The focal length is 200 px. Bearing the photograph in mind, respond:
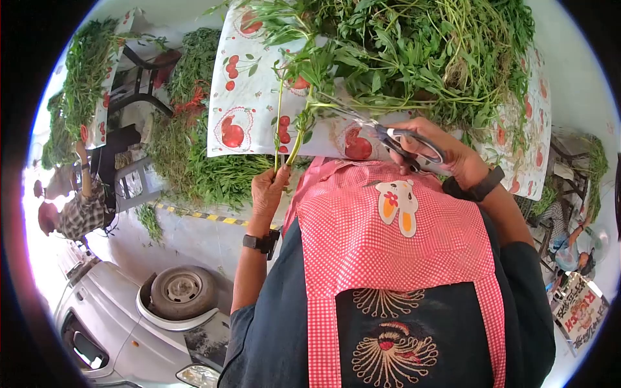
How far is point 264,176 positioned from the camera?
1.247ft

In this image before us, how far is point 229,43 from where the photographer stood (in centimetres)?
33.2

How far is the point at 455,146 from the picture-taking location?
0.750 feet

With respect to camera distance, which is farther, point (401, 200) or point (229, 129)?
point (229, 129)

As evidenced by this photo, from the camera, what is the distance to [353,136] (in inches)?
16.67

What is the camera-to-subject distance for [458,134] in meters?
0.421

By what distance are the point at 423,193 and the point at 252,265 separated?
310 mm

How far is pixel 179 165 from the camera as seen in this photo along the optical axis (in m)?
1.057

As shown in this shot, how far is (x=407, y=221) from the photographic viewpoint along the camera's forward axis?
0.212 meters

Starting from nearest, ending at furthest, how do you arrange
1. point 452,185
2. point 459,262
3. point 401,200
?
point 459,262 < point 401,200 < point 452,185

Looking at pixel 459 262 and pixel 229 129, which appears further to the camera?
pixel 229 129

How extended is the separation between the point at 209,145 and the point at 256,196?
0.214m

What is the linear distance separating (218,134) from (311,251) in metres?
0.398

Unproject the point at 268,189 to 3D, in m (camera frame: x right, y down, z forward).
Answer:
(-0.117, -0.016, 0.375)

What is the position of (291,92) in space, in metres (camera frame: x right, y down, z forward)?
(-0.082, -0.232, 0.389)

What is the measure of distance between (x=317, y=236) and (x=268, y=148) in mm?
310

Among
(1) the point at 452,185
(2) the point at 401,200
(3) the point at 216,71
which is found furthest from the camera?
(3) the point at 216,71

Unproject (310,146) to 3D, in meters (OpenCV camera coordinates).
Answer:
(-0.041, -0.114, 0.429)

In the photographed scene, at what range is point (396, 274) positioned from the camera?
6.44 inches

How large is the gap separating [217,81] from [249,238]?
0.387m

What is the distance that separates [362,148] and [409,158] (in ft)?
0.512

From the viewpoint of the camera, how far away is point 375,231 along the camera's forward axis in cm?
17.7
